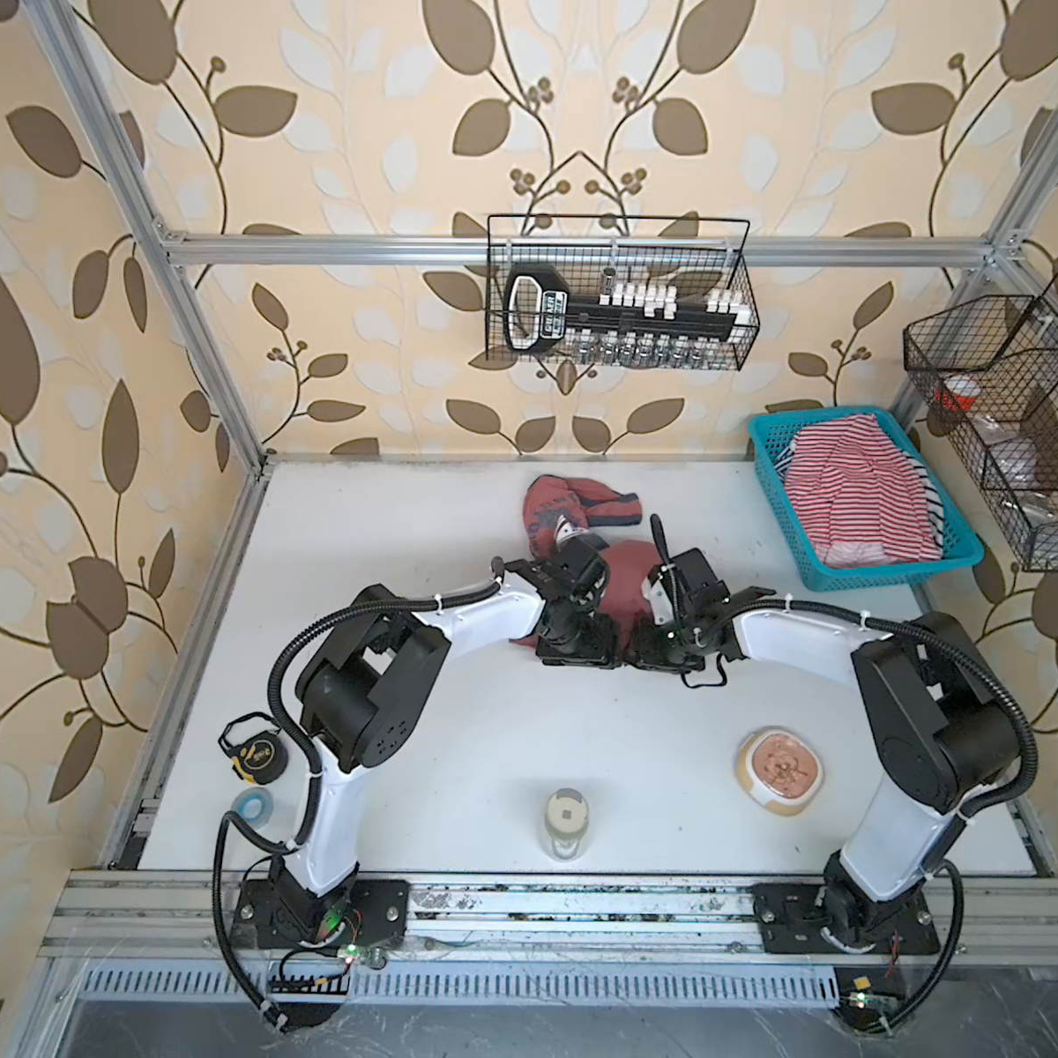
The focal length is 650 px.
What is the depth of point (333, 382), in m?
1.13
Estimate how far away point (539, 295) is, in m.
0.83
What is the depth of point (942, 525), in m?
1.02
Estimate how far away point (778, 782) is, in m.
0.83
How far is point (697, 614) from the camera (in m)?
0.74
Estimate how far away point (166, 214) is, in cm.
91.4
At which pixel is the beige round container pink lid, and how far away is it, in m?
(780, 770), 0.840 m
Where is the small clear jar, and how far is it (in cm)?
(565, 827), 72.5 cm
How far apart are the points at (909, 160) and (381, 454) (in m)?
0.95
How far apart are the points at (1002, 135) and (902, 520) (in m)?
0.54
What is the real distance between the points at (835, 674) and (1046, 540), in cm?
28.9
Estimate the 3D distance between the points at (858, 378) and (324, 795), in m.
1.05
